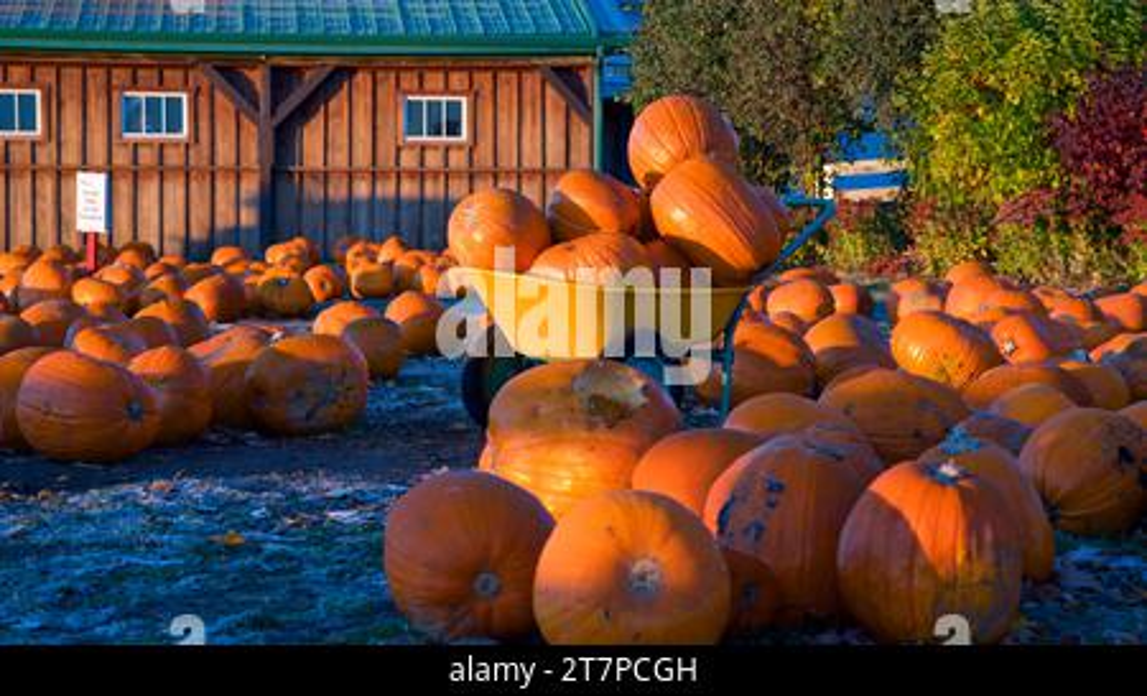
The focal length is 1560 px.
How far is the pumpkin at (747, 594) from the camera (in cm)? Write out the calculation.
Edges: (734, 549), (742, 632)
Real size ≈ 23.2 cm
Size in the image = √((742 − 734)² + (632 − 549)²) = 83 px
Distance from the camera = focal length × real size / size in the image = 1560 × 23.2 / 83 = 436.0 cm
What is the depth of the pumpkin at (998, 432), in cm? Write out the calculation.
Edges: (968, 416), (1024, 442)
Real size ≈ 23.8 cm
Size in the image = √((1024 − 968)² + (442 − 416)²) = 62 px
Distance from the camera = focal length × real size / size in the image = 1560 × 23.8 / 62 = 598.8 cm
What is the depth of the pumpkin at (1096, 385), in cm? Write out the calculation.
Edges: (1073, 359), (1115, 409)
Real size ≈ 30.4 cm
Size in the image = √((1115 − 1073)² + (409 − 359)²) = 65 px
Distance from the camera = focal length × real size / size in the image = 1560 × 30.4 / 65 = 729.6 cm
